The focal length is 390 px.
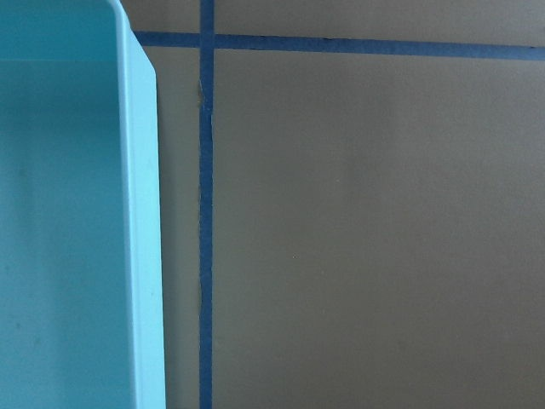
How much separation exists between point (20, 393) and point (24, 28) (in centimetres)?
26.8

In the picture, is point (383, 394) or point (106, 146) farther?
point (383, 394)

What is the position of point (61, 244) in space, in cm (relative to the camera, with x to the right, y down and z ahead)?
(-15.9, 3.1, 29.5)

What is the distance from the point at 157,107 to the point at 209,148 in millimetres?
48

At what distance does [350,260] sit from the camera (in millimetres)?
313

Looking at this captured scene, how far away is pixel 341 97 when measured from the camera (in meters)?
0.298

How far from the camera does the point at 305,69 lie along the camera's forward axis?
29.4 cm

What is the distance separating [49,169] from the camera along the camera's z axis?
0.948ft

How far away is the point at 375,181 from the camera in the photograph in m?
0.307

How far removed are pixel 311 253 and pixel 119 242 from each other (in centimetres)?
14.7

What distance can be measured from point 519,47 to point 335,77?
0.477ft

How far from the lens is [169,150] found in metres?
0.295

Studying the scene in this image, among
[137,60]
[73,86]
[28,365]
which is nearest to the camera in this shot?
[137,60]

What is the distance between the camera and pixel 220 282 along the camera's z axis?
30.9 centimetres

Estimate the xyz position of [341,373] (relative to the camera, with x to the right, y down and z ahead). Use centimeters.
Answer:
(5.6, 14.0, 32.3)

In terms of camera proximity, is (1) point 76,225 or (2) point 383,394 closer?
(1) point 76,225

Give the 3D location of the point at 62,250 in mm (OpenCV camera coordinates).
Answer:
(-159, 35, 296)

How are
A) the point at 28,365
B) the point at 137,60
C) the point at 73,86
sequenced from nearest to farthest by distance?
the point at 137,60
the point at 73,86
the point at 28,365

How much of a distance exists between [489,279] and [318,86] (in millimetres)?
209

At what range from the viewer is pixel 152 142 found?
0.263m

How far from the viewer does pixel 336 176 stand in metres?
0.305

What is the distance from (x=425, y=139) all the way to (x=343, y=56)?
8.9 centimetres

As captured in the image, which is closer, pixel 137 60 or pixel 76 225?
pixel 137 60
